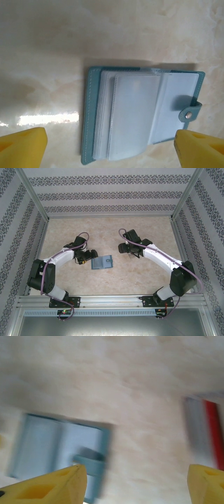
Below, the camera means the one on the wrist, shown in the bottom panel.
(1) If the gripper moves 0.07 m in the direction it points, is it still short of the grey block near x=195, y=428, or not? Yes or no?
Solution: Yes
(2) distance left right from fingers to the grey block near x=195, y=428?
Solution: Right 0.079 m
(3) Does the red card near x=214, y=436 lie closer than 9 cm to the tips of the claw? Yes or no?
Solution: No
